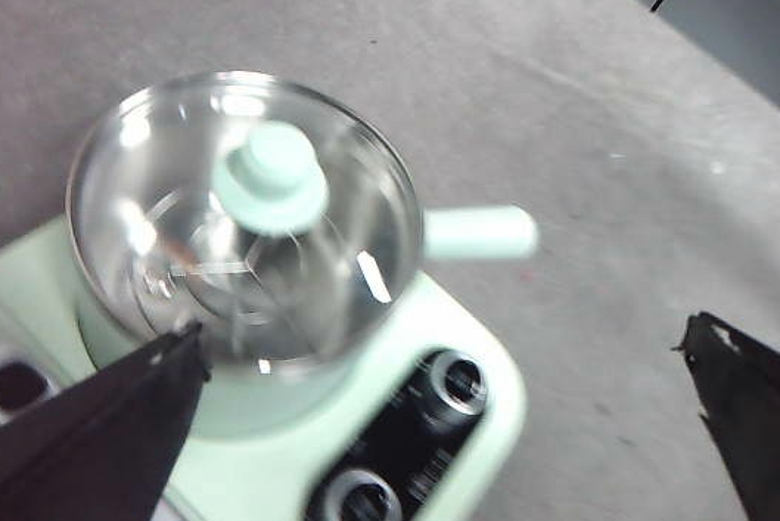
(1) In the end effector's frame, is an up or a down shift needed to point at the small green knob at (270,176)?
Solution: down
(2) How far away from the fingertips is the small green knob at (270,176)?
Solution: 0.17 m
